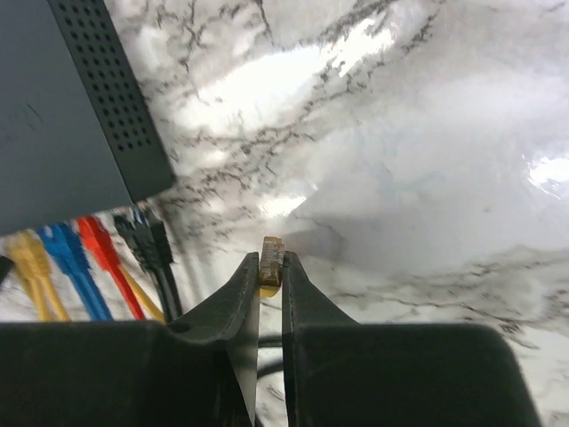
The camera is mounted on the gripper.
### Estimate the camera's range to the yellow plug at (271, 251). Measure in cm.
14.8 centimeters.

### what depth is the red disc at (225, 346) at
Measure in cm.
No red disc in this image.

### Let me know whether the point at (261, 148) is farther from the camera than 30 centimeters. (yes/no)
No.

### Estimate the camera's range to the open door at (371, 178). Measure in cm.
Not in this picture.

